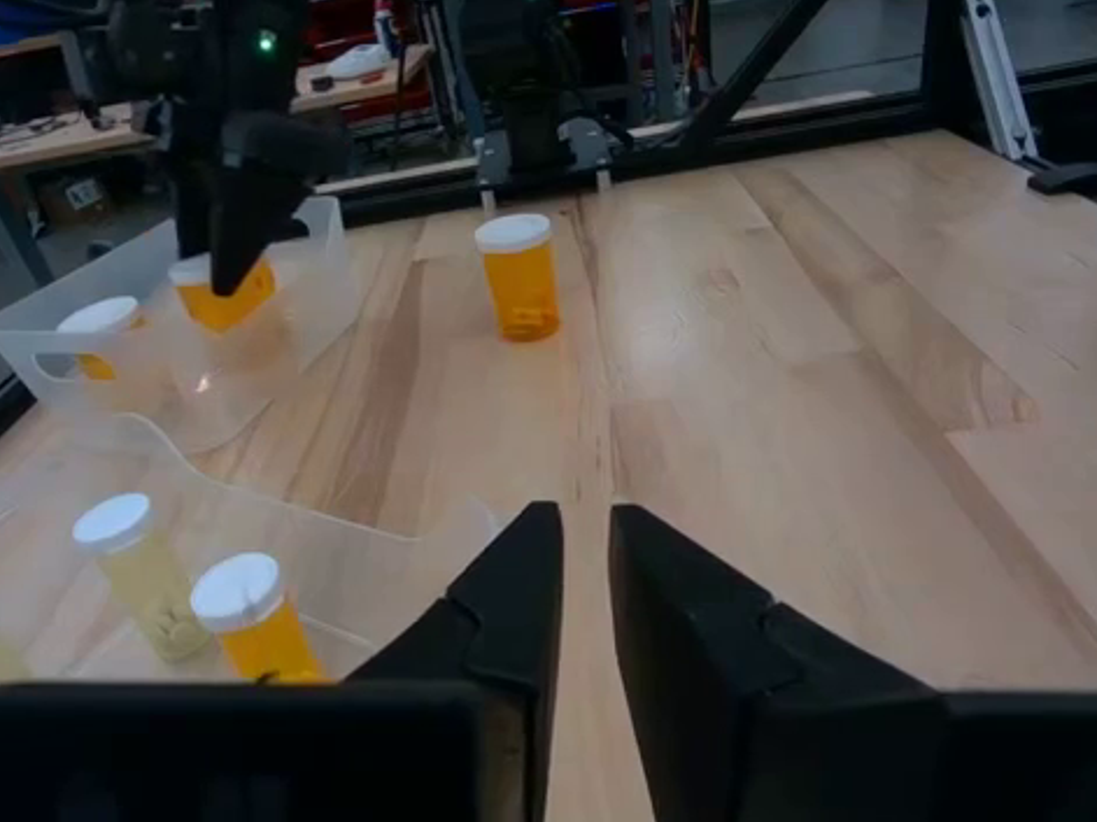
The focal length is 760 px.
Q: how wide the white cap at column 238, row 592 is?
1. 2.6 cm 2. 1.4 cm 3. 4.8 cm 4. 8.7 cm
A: 1
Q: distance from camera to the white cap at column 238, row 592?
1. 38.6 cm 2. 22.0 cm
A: 2
